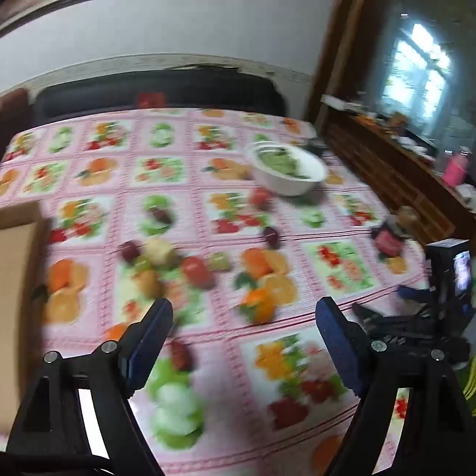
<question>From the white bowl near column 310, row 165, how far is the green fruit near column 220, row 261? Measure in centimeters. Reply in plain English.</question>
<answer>The green fruit near column 220, row 261 lies at a distance from the white bowl near column 310, row 165 of about 24.6 centimeters.</answer>
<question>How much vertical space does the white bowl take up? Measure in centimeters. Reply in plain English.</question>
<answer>The white bowl rises 5.1 centimeters from the table.</answer>
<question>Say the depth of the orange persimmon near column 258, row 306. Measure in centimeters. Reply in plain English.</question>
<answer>The orange persimmon near column 258, row 306 sits 22.1 centimeters from the camera.</answer>
